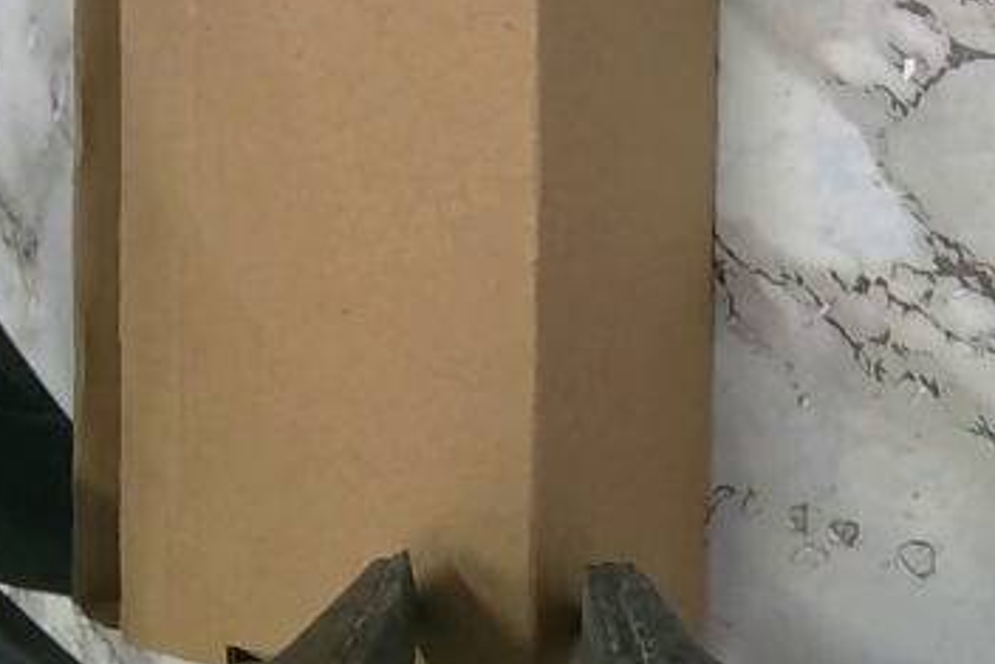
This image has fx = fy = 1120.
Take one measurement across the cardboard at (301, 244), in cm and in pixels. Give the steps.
Physical size: about 11.3 cm
Edge pixels: (79, 241), (712, 251)
Apparent size = sqrt((712 - 79)^2 + (251 - 241)^2) = 633 px
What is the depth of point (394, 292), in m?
0.155
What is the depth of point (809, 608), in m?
0.176
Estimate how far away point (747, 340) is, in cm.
18.0
